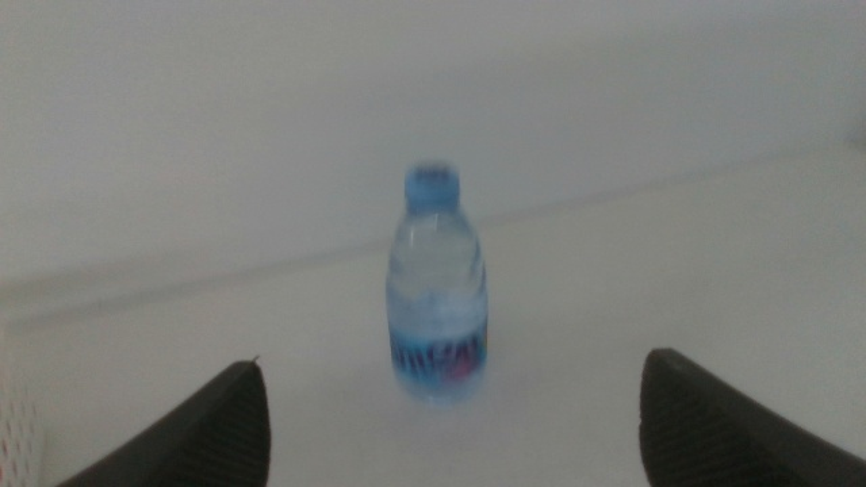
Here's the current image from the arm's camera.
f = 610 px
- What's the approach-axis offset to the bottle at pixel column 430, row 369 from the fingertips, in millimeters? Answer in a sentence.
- The along-axis distance from the fingertips to the bottle works out to 234 millimetres.
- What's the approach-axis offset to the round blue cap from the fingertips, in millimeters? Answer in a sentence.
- The along-axis distance from the fingertips to the round blue cap works out to 236 millimetres.
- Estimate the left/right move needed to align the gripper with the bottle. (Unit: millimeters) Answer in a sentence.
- To be in line with the bottle, the fingertips should slide 6 millimetres to the left.
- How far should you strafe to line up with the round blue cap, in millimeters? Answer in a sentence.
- The side offset from the fingertips to the round blue cap works out to 5 millimetres to the left.
